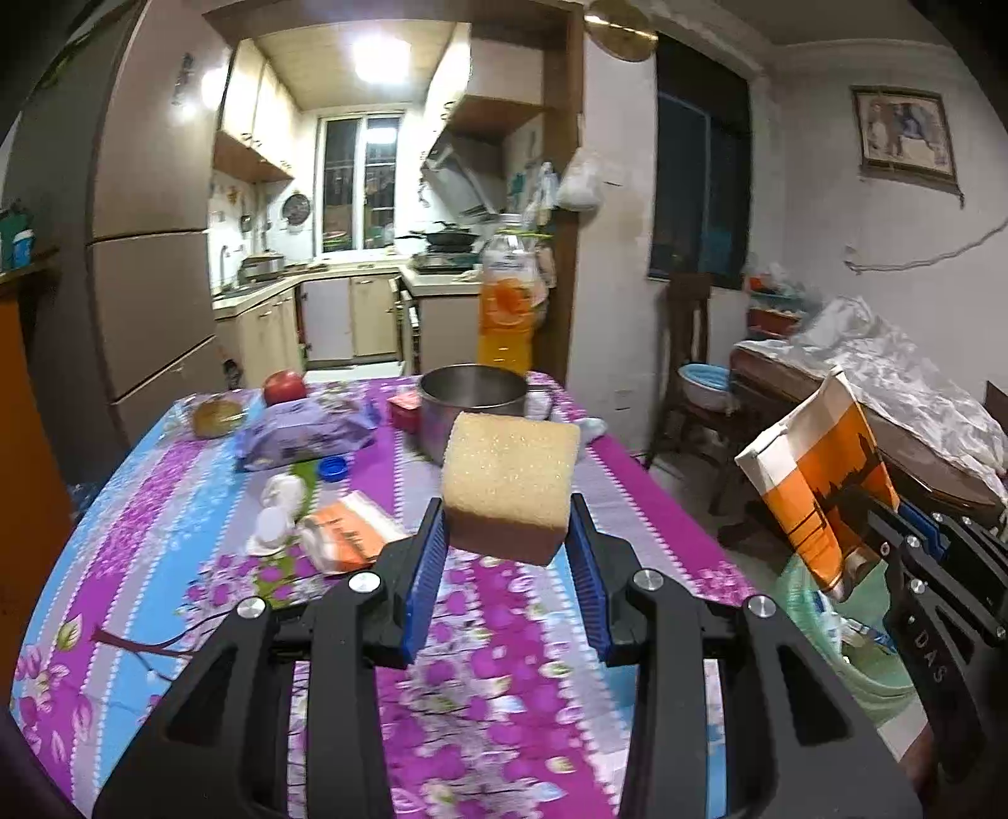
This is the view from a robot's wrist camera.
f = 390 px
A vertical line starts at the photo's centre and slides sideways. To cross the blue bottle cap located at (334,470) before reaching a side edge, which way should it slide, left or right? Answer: left
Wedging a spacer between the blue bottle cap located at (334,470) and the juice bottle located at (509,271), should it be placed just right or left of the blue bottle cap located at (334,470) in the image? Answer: right
